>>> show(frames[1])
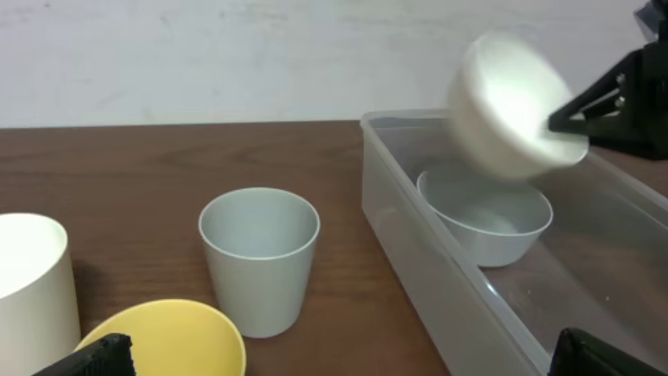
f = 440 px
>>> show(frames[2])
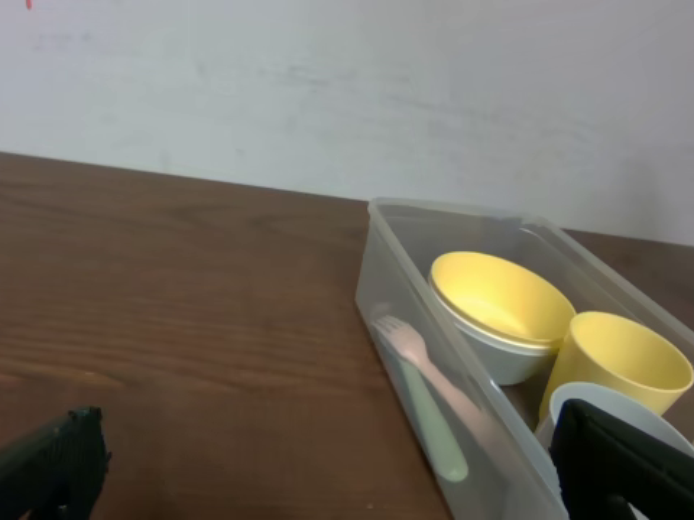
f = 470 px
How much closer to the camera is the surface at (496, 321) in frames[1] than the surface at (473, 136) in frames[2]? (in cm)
40.5cm
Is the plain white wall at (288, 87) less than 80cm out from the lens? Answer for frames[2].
yes
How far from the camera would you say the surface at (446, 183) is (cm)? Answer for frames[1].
44.8cm
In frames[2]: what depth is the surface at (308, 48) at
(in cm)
52.2cm
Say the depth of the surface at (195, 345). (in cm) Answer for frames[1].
22.7cm
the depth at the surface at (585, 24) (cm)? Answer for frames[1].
63.8cm
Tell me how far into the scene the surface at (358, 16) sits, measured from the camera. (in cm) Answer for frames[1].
56.2cm
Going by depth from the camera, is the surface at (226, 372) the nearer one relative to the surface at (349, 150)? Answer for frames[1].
yes
